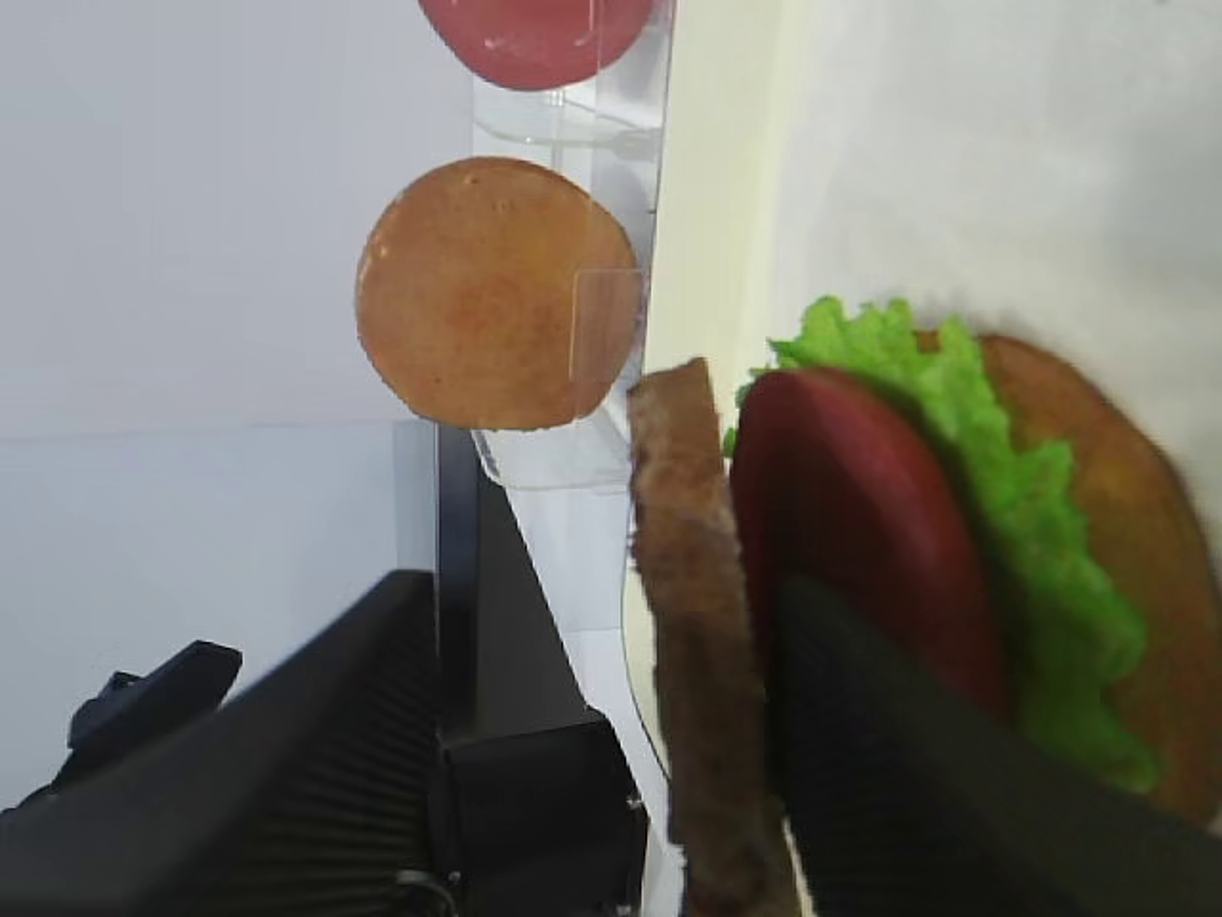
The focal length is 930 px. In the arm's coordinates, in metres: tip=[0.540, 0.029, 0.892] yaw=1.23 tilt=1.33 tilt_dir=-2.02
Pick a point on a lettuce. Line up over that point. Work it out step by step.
Lettuce: pixel (1075, 635)
Where the gripper would land: (916, 588)
Error right in the picture ~ 0.021 m
Error up in the picture ~ 0.003 m
Picture right, in the arm's axes = (cos(yaw), sin(yaw)) = (cos(1.23), sin(1.23)) = (0.334, 0.942)
Picture up, in the arm's axes = (-sin(yaw), cos(yaw)) = (-0.942, 0.334)
Move = error right * picture right + error up * picture up = 0.021 * (0.334, 0.942) + 0.003 * (-0.942, 0.334) = (0.004, 0.021) m
New position = tip + move = (0.540, 0.029) + (0.004, 0.021) = (0.544, 0.050) m
Length of the move = sqrt(0.004**2 + 0.021**2) = 0.021 m
Lined up already (within 0.02 m)? 0.021 >= 0.02, so no
